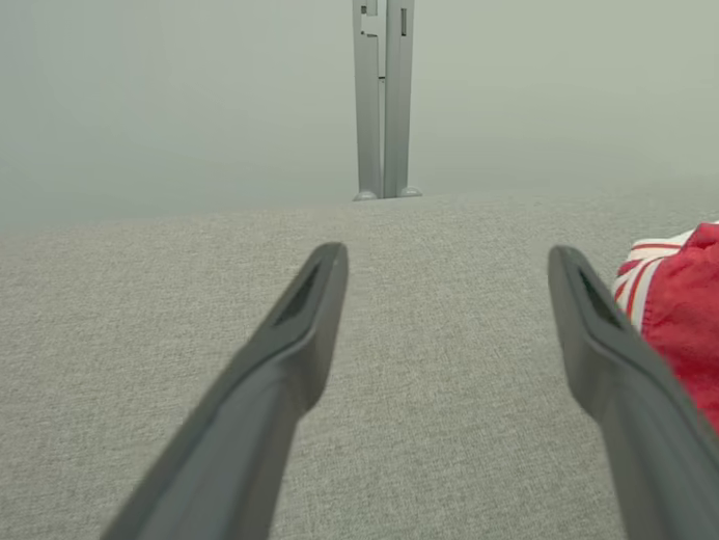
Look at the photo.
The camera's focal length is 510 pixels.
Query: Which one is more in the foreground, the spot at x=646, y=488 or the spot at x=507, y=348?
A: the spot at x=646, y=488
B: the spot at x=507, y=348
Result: A: the spot at x=646, y=488
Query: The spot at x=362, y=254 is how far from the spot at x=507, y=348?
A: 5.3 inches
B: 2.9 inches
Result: A: 5.3 inches
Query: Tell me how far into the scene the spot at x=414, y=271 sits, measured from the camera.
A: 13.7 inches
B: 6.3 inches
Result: A: 13.7 inches
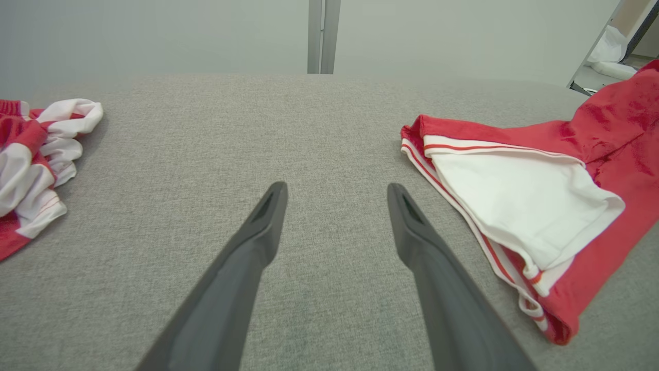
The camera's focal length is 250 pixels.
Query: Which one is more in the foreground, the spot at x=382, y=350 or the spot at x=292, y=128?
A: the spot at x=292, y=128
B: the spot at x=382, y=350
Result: B: the spot at x=382, y=350
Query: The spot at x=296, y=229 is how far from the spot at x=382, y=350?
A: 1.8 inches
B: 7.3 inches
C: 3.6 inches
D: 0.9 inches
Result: C: 3.6 inches
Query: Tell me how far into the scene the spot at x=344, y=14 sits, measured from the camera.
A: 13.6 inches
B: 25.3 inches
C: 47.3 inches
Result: B: 25.3 inches
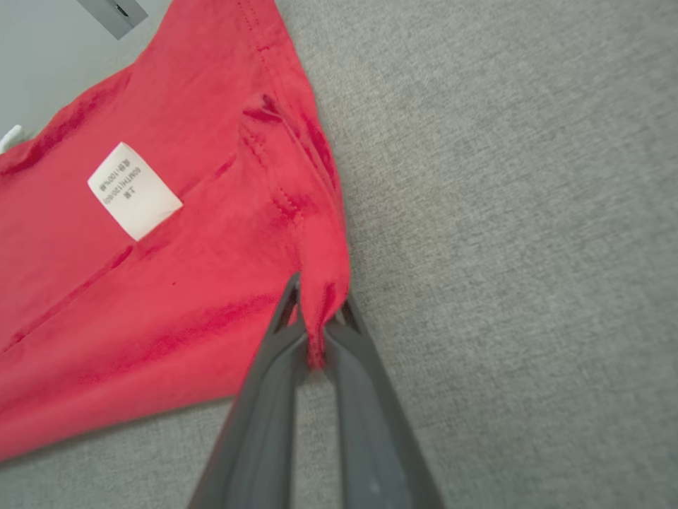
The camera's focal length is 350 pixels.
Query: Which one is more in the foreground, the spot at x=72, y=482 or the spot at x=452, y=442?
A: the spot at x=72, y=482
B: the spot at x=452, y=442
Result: B: the spot at x=452, y=442
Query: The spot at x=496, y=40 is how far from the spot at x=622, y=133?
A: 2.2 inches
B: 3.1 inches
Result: A: 2.2 inches
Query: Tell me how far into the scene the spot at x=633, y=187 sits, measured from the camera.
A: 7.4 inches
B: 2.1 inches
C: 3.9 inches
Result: C: 3.9 inches
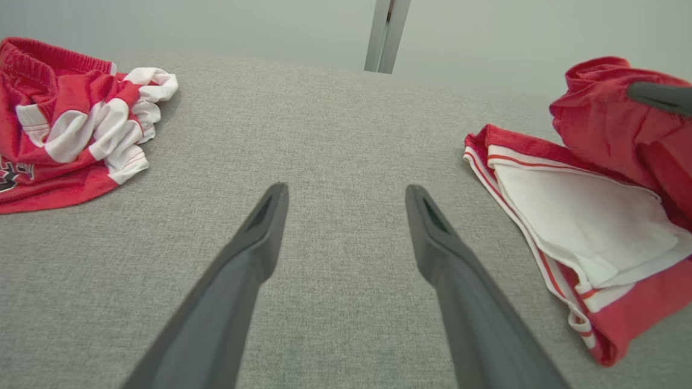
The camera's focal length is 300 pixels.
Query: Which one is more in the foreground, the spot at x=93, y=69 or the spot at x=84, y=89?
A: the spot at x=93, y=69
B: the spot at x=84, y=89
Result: B: the spot at x=84, y=89
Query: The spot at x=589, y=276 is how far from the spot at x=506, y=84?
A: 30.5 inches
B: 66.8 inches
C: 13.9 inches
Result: A: 30.5 inches
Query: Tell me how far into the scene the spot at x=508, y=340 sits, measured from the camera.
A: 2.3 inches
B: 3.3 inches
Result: A: 2.3 inches
